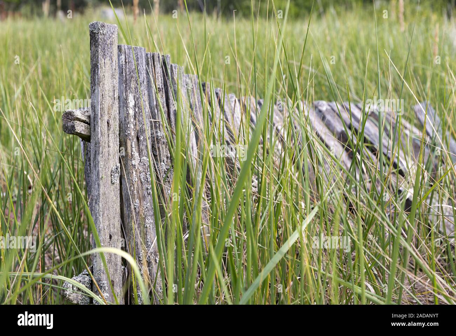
**Estimate depth: the wooden plank near x=105, y=156. Answer in meters. Round it.**
About 1.3 m

**Compared to 0.1 m, is the wooden plank near x=105, y=156 wider?**
No

